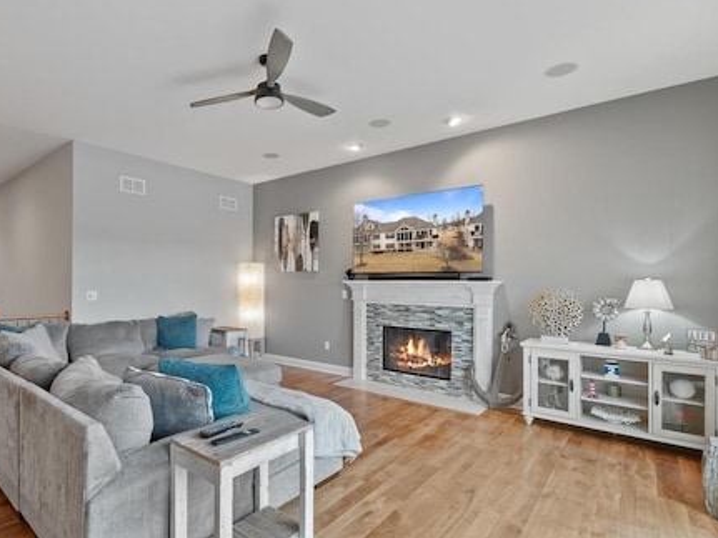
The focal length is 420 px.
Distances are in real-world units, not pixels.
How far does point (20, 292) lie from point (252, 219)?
3720 millimetres

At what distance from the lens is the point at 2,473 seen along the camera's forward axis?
2.17 meters

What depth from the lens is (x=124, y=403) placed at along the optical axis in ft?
5.48

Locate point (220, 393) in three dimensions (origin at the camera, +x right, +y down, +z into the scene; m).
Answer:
(-0.75, 0.67, 2.12)

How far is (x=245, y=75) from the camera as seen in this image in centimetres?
333

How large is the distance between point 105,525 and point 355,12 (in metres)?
3.02

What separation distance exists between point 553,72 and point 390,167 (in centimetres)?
233

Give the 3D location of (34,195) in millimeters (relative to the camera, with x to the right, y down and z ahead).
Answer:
(-4652, -1051, 5367)

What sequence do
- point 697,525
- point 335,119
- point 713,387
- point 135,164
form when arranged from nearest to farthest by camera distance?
point 697,525
point 713,387
point 335,119
point 135,164

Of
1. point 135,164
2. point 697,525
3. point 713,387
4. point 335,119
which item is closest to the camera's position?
point 697,525

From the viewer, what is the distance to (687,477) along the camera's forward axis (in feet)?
10.5

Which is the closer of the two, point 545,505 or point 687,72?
point 545,505

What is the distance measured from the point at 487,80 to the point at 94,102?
350cm

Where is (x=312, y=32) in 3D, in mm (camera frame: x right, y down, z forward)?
(-340, -1583, 2831)

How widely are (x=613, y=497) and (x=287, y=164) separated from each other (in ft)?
16.5

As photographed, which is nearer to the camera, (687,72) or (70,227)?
(687,72)

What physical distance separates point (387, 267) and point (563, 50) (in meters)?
2.92

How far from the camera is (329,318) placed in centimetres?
609

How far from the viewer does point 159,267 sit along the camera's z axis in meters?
5.50

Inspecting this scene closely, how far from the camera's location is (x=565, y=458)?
3404mm

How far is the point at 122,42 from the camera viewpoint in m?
2.75

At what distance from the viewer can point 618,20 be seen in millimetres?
2998

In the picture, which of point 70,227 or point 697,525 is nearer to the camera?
point 697,525
